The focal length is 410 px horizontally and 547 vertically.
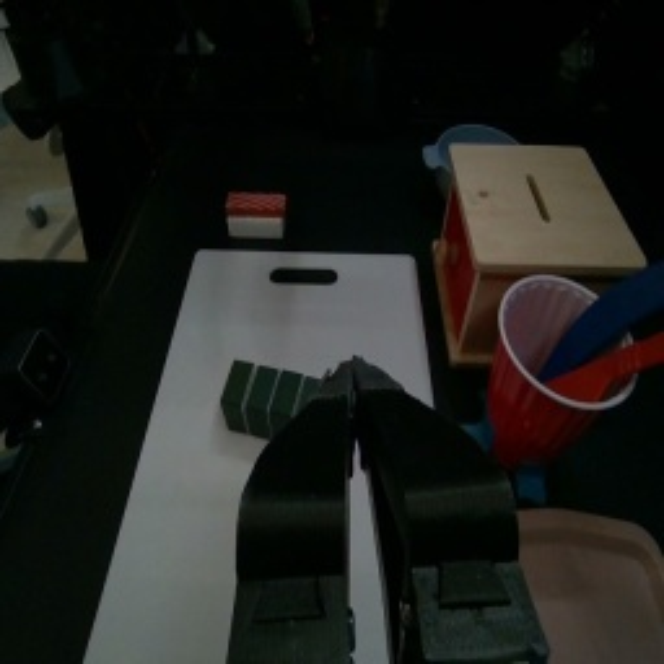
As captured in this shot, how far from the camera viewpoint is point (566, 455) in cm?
39.6

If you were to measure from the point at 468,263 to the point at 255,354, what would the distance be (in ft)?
0.771

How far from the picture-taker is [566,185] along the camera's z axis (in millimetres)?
430

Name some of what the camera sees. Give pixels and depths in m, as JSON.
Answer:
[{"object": "sushi roll", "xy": [271, 398], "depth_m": 0.370}]

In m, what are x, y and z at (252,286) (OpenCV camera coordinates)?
(-0.100, -0.041, 0.504)

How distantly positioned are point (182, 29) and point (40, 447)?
2.456ft

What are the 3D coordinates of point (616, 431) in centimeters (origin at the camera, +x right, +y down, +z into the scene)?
(28.9, 7.8, 41.3)

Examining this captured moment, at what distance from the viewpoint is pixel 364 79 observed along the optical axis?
2.258 ft

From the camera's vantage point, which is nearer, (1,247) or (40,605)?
(40,605)

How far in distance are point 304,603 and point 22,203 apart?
2.287 metres

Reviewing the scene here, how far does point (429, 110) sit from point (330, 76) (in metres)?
0.204

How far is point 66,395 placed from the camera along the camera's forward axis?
0.409 metres

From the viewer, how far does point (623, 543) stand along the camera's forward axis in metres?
0.345

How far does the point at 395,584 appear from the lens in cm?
10.2

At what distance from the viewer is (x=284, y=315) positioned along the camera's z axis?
480mm

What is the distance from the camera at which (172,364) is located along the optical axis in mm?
435

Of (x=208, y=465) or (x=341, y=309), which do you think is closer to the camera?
(x=208, y=465)

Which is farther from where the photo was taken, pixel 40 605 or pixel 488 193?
pixel 488 193
